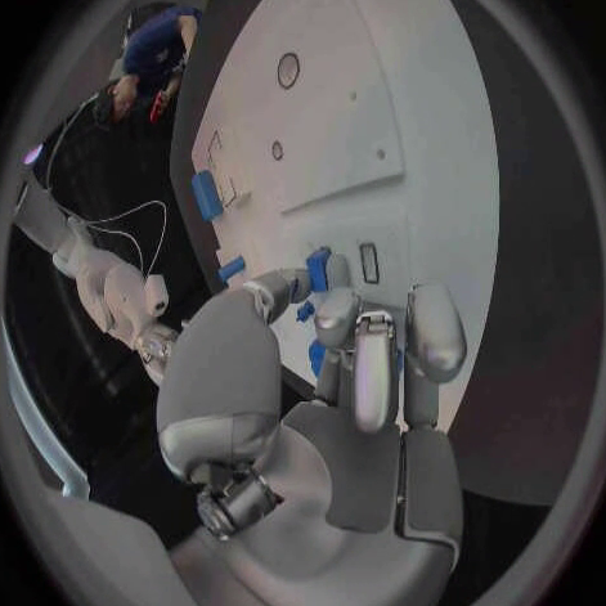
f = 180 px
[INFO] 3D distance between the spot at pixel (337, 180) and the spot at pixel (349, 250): 39 mm.
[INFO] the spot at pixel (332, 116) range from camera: 80 mm.
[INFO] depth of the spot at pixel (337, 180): 99 mm.
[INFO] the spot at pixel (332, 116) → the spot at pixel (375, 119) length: 26 mm.
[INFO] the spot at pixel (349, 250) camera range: 118 mm.
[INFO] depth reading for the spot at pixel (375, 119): 67 mm.
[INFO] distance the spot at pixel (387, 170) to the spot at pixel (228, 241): 259 mm.
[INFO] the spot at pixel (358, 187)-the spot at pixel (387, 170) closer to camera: The spot at pixel (387, 170).
